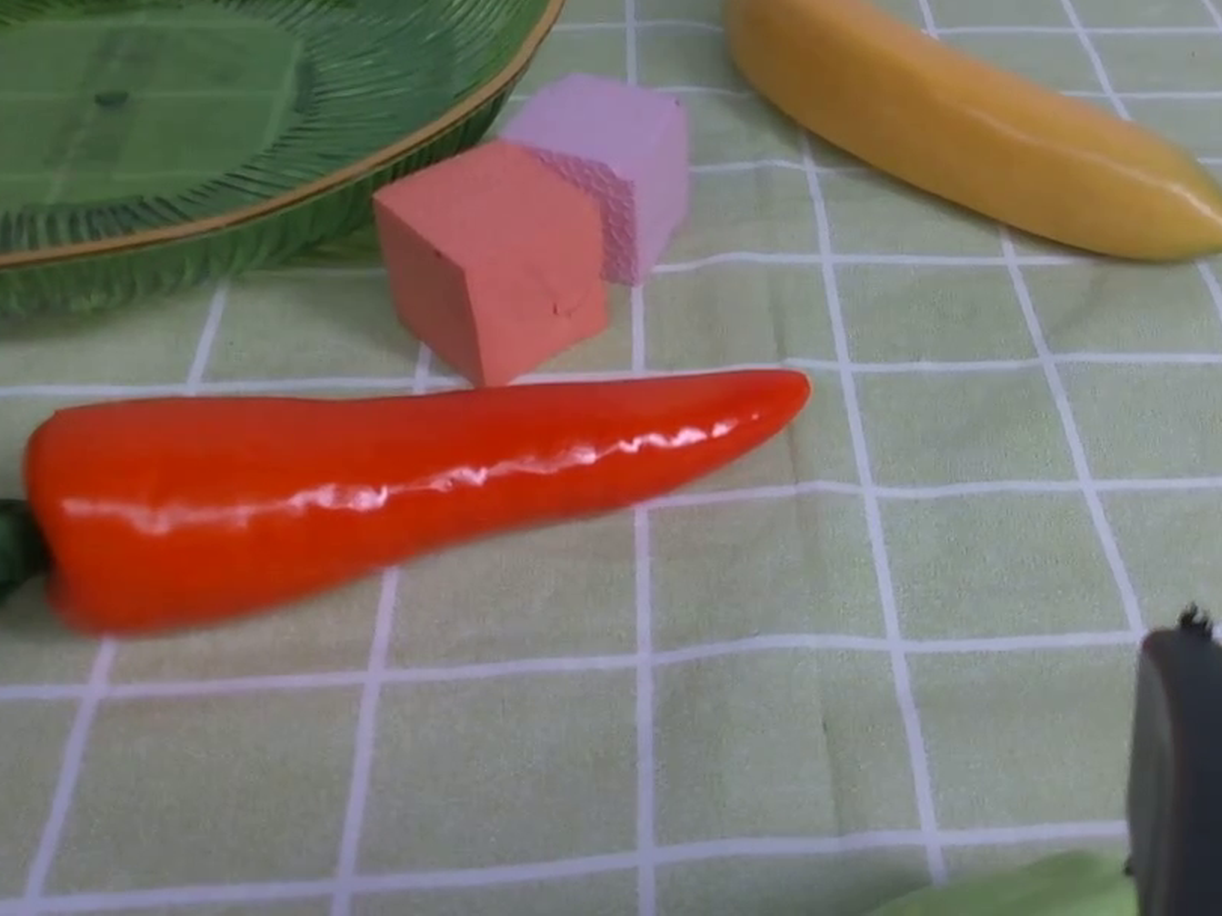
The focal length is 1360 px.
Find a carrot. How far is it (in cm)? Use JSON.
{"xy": [223, 503], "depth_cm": 23.4}
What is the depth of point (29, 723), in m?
0.236
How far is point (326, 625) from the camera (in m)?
0.253
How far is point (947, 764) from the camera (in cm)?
23.6
